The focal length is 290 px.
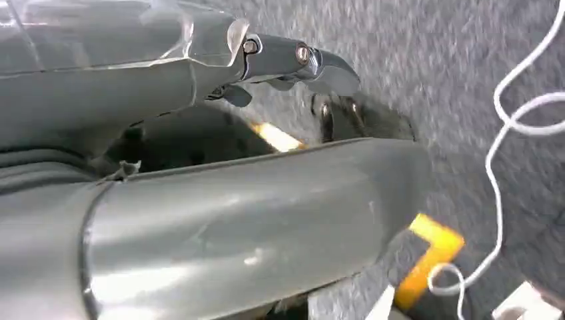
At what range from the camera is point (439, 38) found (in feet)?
1.723

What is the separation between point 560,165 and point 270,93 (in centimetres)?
58.9

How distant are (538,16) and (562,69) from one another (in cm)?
9.1

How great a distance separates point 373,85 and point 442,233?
34.6 centimetres

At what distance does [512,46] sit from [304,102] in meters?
0.401

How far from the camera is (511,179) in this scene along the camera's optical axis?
1.705 feet

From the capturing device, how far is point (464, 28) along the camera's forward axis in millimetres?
502

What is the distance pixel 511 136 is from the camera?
504 mm

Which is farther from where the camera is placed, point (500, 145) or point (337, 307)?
point (337, 307)

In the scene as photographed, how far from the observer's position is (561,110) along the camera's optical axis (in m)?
0.462

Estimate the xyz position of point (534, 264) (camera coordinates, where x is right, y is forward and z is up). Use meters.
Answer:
(0.470, 0.532, -0.192)

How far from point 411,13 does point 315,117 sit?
281 millimetres

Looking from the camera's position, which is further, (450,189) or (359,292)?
(359,292)

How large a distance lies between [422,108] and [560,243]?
335 mm

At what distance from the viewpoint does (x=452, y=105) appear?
1.770 ft

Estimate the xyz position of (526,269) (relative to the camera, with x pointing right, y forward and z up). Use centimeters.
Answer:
(46.2, 54.1, -20.4)

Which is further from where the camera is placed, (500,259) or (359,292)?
(359,292)

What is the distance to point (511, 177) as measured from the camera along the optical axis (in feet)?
1.702

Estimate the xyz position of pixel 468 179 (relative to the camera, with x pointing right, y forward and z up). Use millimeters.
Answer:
(362, 556, -36)

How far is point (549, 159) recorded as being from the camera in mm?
484

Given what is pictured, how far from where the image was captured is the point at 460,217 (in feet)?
1.901
